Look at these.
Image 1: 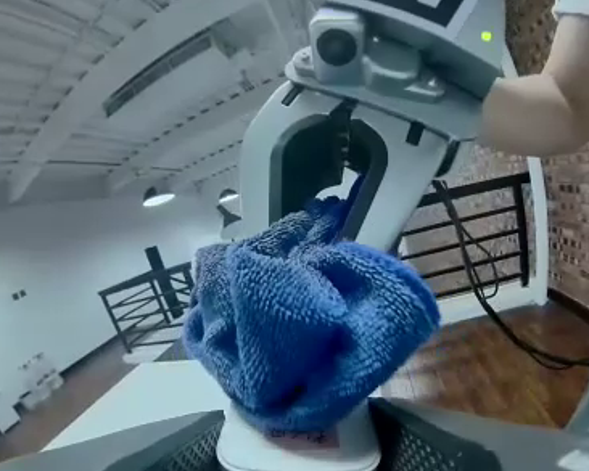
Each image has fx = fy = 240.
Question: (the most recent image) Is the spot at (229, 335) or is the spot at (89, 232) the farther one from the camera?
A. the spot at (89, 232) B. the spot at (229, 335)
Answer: A. the spot at (89, 232)

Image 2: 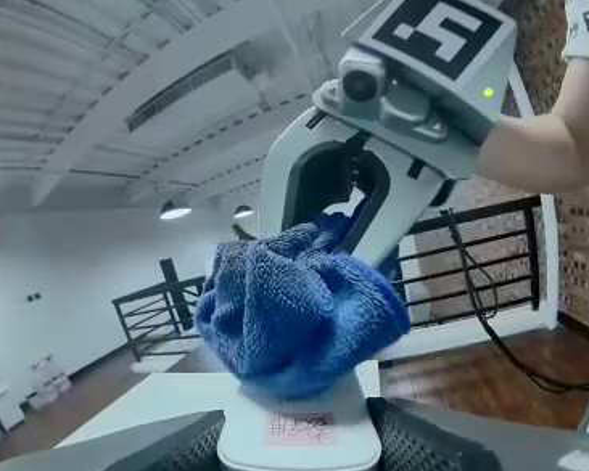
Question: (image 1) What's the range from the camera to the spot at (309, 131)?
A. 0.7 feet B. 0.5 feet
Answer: B. 0.5 feet

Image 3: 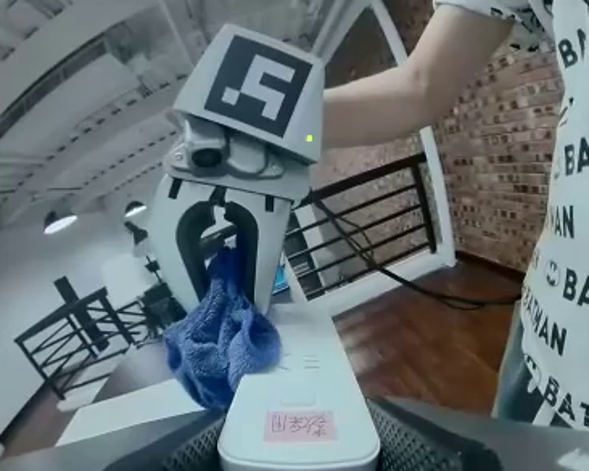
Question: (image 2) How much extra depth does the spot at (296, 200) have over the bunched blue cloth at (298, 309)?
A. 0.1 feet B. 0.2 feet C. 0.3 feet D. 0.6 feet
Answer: B. 0.2 feet

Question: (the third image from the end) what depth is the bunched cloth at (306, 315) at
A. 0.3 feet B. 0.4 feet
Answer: A. 0.3 feet

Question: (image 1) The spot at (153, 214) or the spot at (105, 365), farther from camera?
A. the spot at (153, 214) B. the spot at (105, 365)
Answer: A. the spot at (153, 214)

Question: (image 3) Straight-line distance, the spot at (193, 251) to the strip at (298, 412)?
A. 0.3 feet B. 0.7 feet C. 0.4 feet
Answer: C. 0.4 feet

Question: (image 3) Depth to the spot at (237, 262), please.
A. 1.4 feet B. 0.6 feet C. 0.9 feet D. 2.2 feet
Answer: B. 0.6 feet

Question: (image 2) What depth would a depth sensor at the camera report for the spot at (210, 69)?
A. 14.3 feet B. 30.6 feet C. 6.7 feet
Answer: C. 6.7 feet

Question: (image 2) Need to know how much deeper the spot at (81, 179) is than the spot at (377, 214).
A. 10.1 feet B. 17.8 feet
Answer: A. 10.1 feet

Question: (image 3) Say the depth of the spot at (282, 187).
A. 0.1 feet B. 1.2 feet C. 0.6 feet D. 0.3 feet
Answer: C. 0.6 feet

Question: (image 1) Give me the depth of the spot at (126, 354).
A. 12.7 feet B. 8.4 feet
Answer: B. 8.4 feet

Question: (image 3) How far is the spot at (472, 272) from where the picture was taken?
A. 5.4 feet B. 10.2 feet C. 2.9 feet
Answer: A. 5.4 feet

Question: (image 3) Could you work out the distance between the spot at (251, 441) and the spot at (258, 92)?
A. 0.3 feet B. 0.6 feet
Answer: B. 0.6 feet

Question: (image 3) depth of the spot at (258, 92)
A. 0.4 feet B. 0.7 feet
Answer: A. 0.4 feet

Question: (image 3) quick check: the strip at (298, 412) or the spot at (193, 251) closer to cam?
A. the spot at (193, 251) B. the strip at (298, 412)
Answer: B. the strip at (298, 412)

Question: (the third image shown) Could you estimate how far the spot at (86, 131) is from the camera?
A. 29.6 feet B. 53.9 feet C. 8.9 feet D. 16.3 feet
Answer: C. 8.9 feet

